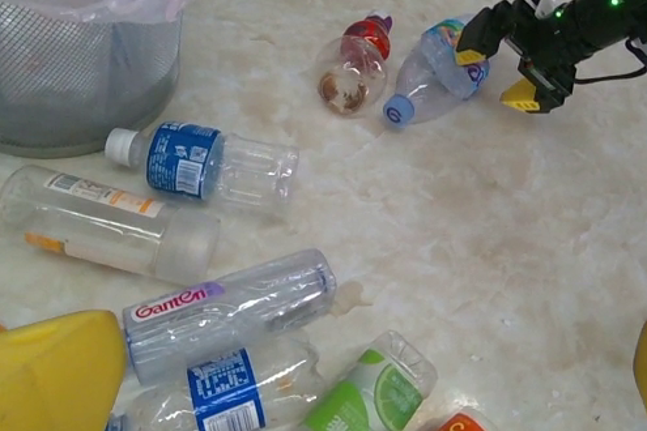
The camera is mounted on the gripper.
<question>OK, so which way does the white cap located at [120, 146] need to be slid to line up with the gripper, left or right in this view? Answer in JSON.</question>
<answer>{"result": "right"}</answer>
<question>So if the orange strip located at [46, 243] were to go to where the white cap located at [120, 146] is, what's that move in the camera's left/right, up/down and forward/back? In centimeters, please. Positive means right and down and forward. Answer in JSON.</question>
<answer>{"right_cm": 2.9, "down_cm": -7.2, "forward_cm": 5.4}</answer>
